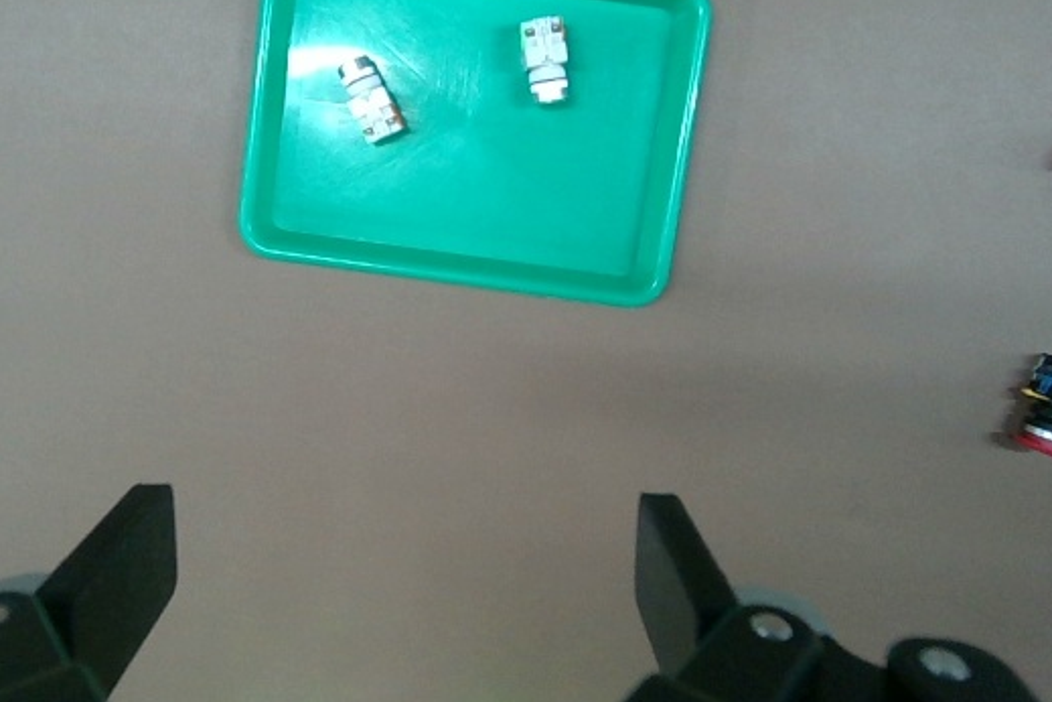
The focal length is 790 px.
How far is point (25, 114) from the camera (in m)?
0.626
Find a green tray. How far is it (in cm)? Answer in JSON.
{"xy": [471, 193], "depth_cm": 63.0}
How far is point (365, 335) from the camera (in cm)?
64.5
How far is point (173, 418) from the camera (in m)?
0.656
